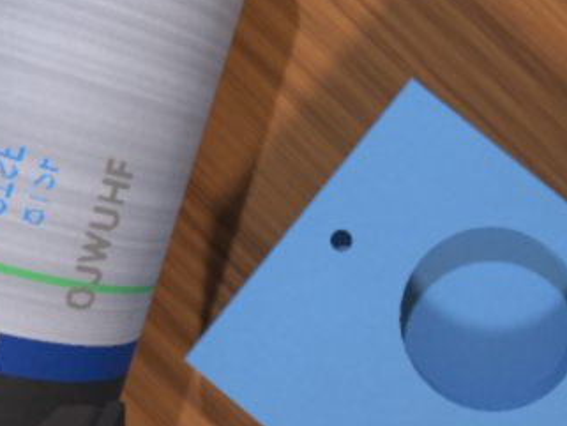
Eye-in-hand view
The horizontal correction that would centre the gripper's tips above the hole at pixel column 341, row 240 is 2 centimetres.
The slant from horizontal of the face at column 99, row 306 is 54°.
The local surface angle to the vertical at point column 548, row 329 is 90°.
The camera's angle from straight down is 5°.
